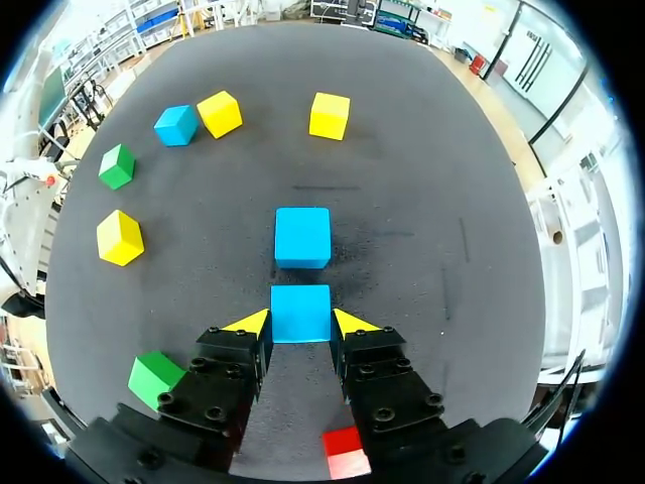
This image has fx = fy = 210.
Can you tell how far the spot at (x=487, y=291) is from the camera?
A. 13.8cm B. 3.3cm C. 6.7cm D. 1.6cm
A. 13.8cm

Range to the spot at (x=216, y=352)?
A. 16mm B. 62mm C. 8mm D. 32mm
B. 62mm

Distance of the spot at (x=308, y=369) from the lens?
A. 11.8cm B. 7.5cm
A. 11.8cm

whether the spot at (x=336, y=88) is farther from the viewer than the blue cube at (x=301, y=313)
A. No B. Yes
B. Yes

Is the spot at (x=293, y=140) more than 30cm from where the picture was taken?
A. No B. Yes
A. No

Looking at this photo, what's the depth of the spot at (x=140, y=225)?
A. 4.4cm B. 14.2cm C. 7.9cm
B. 14.2cm

